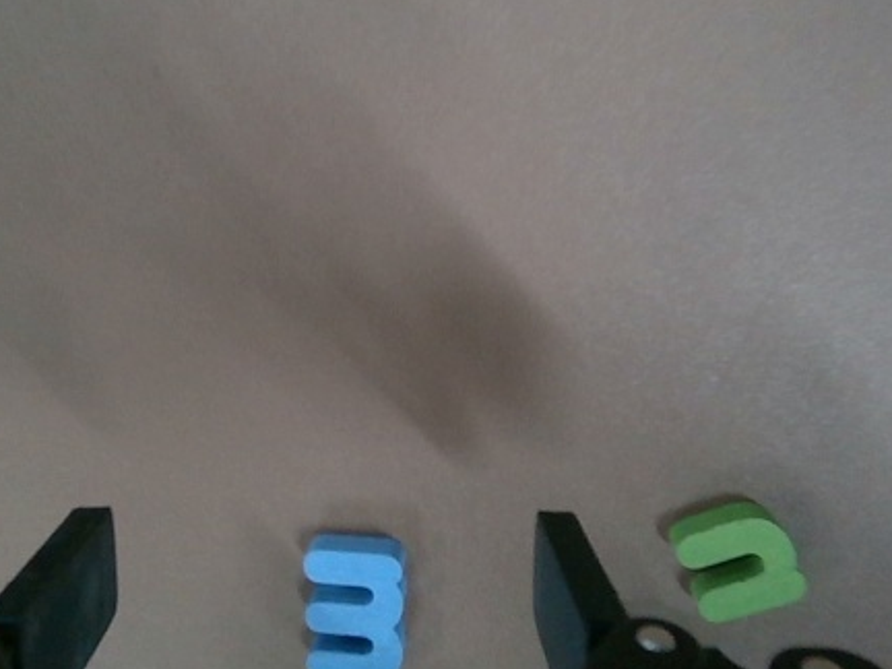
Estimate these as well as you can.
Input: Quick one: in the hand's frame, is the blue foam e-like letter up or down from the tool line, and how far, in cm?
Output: down: 2.3
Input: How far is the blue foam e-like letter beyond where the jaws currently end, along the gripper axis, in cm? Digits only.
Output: 2.5
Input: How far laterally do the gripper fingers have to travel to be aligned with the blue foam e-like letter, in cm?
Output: right: 0.6
